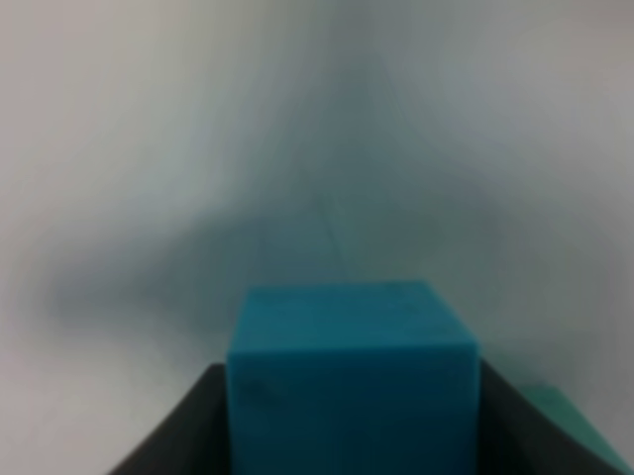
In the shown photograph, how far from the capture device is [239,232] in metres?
0.15

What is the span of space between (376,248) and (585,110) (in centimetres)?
6.1

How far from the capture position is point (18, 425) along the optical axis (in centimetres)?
15.5

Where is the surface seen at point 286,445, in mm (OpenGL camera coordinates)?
(-6, -36, -105)

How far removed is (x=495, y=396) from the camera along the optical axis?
0.11 meters

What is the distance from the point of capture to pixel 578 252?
155mm

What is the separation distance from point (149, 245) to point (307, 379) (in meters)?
0.06

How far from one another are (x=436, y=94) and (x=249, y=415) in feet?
0.28

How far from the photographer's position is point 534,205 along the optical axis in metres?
0.15

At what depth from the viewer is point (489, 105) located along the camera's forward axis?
5.75 inches

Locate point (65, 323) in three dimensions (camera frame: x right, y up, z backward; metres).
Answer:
(-0.063, -0.021, -0.151)

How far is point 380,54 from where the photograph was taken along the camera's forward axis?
0.14 m

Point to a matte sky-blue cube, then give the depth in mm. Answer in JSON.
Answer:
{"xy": [352, 371], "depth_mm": 104}

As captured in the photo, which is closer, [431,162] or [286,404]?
[286,404]

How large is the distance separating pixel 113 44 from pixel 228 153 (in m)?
0.04

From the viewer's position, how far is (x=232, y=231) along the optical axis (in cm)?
14.9

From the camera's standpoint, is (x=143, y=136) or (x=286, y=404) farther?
(x=143, y=136)
